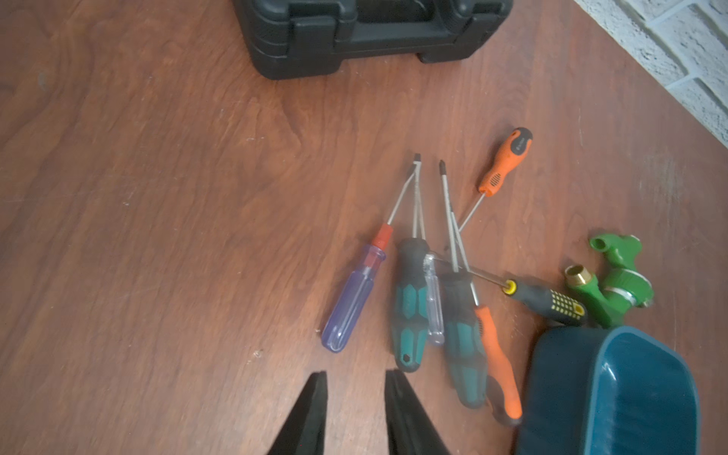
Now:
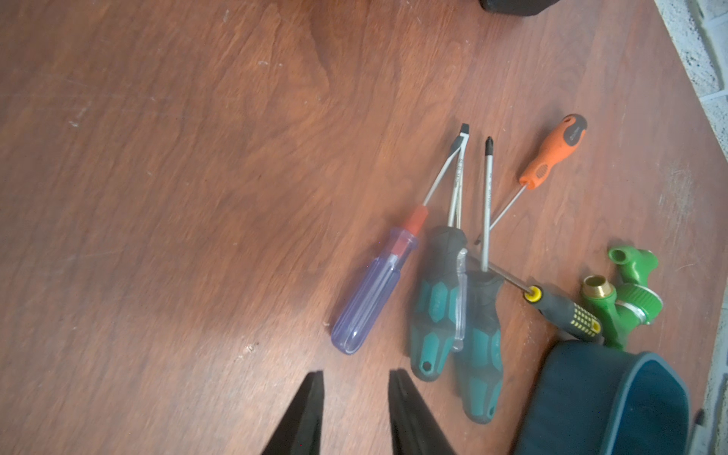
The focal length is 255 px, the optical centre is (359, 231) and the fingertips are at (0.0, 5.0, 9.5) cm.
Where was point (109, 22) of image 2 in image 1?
[146, 134]
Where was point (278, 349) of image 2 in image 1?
[279, 353]
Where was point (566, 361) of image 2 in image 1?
[551, 346]
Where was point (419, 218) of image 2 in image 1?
[385, 234]
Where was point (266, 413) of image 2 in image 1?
[273, 408]
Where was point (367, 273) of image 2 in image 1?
[347, 284]
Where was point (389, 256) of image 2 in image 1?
[364, 269]
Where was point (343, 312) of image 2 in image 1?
[330, 318]
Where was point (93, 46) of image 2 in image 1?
[136, 151]
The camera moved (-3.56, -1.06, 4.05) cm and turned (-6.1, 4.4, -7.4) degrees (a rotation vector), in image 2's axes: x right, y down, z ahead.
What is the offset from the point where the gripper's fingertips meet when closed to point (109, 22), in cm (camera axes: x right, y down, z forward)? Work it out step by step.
Match in image 1: (146, 134)
Lens distortion: small, but non-square pixels can throw off triangulation
Depth ≈ 11.9 cm
Right of the camera ≈ -11.6 cm
Down from the camera ≈ -9.2 cm
Offset = (right, down, depth) − fingertips = (-11.6, -9.2, 11.9) − (0.0, 5.0, 9.5) = (-11.6, -14.2, 2.4) cm
Is that point where the fingertips would close? no
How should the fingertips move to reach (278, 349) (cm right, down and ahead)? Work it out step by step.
Match in image 1: (279, 353)
Lens distortion: small
With the camera's turn undone = (279, 353) rotated by (6.1, -4.4, 7.4) degrees = (248, 312)
Disparity in y = 312 − 349 = -37 px
Pixels from centre = 312 − 231 = 81 px
Depth = (focal length × move down − pixels from centre × move ahead) ÷ disparity = (255 × (-1.06) − 81 × 4.05) ÷ (-37) = (-270.3 − 328.05) ÷ (-37) = -598.35 ÷ (-37) = 16.2 cm
Right of the camera ≈ -5.1 cm
Down from the camera ≈ 7.0 cm
Offset = (right, down, depth) − fingertips = (-5.1, 7.0, 16.2) − (0.0, 5.0, 9.5) = (-5.1, 2.0, 6.7) cm
Is that point where the fingertips would close? no
